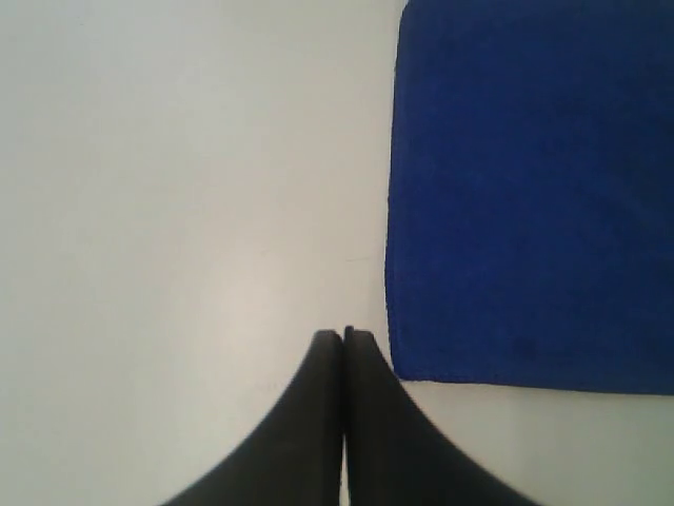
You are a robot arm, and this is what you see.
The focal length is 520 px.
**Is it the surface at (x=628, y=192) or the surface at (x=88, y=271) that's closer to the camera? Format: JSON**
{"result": "surface at (x=628, y=192)"}

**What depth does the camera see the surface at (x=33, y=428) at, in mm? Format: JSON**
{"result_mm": 329}

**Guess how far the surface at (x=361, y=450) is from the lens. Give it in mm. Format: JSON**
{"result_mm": 74}

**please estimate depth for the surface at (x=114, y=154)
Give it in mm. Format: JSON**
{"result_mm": 392}

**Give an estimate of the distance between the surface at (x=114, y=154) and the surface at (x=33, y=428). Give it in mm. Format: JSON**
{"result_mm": 193}

